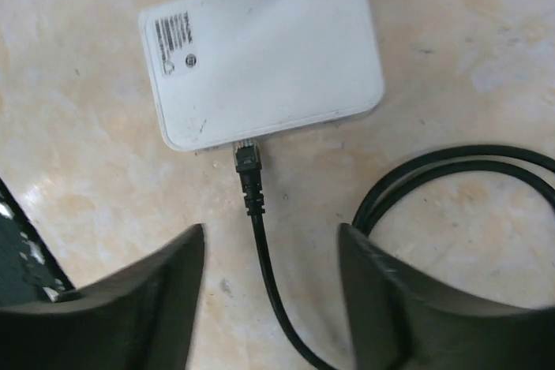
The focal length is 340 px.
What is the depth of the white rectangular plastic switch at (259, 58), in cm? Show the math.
Real size ~ 10.3 cm
Opposite edges: (151, 82), (374, 33)
Apparent size = sqrt((374 - 151)**2 + (82 - 33)**2) = 228 px
Distance from the camera = focal length * real size / apparent size = 340 * 10.3 / 228 = 15.4 cm
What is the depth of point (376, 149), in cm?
16.9
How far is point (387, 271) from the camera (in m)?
0.092
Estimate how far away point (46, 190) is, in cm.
19.7
